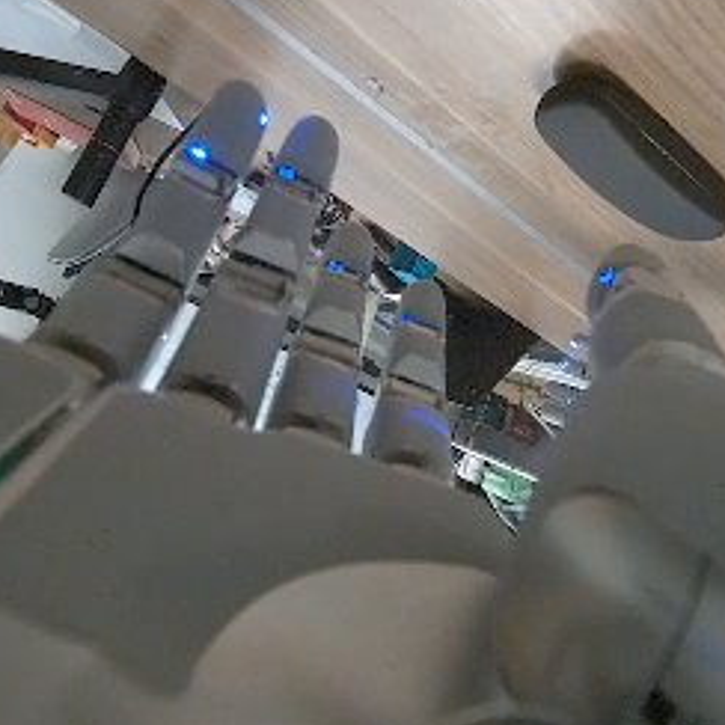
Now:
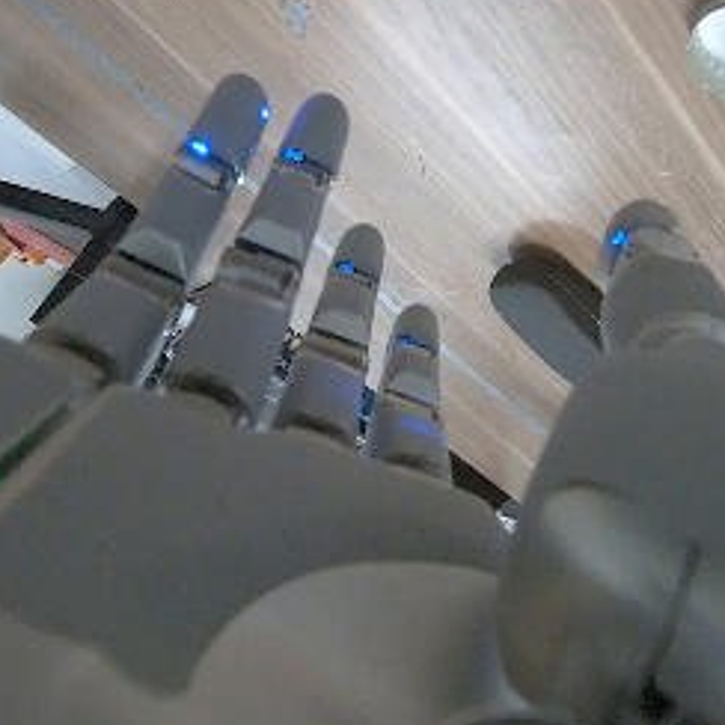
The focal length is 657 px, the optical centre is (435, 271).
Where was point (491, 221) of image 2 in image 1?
[537, 39]
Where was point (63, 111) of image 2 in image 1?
out of view
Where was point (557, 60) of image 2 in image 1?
out of view
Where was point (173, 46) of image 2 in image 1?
out of view
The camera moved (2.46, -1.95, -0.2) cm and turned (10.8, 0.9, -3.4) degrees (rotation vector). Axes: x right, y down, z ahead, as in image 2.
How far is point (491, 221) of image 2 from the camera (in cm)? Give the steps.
Match in image 1: (537, 39)
Lens distortion: small, but non-square pixels can throw off triangulation
Estimated depth ~ 41.7 cm
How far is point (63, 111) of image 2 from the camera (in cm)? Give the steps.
Match in image 1: out of view, so can't triangulate
Estimated depth ~ 61.2 cm
